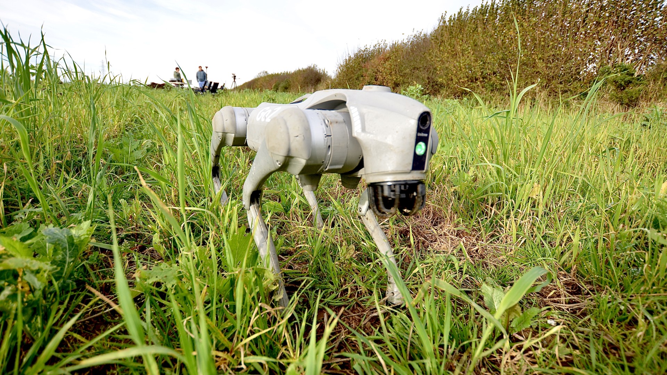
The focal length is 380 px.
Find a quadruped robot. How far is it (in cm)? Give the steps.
Pixel: (333, 147)
Edge pixels: (211, 151), (429, 159)
Apparent size = sqrt((429 - 211)**2 + (159 - 151)**2) = 218 px
Physical size ~ 38.2 cm
Depth = focal length * physical size / apparent size = 380 * 38.2 / 218 = 66.6 cm
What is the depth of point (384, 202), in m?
0.661
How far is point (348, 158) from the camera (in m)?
0.689
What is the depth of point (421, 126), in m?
0.635
